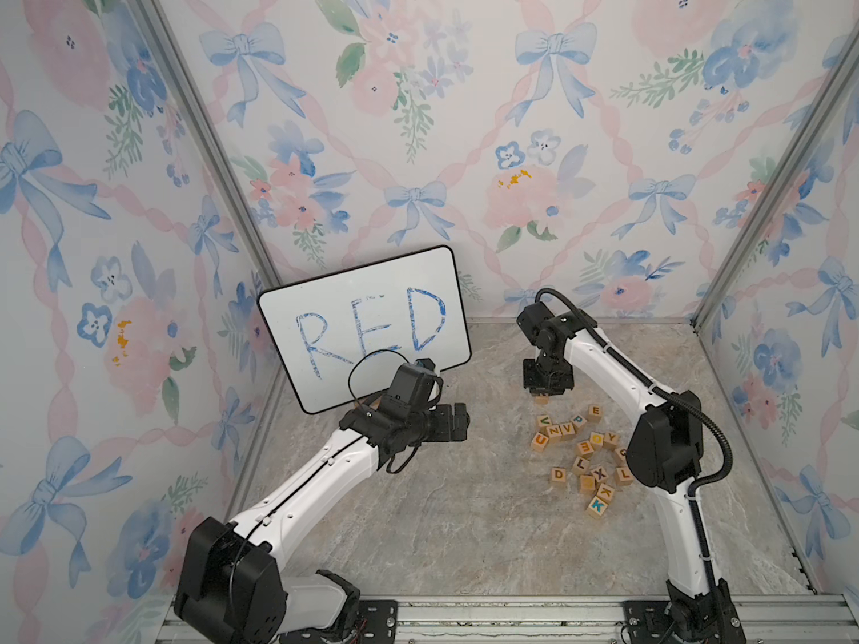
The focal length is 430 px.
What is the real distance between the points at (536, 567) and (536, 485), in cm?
16.7
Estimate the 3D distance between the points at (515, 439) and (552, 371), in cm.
26.0
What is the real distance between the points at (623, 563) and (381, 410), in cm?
56.8
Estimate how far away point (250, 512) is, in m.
0.451
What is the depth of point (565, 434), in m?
0.974
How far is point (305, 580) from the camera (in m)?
0.592
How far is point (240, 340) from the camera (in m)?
1.021
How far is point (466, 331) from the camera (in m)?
1.038
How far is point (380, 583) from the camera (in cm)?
80.5
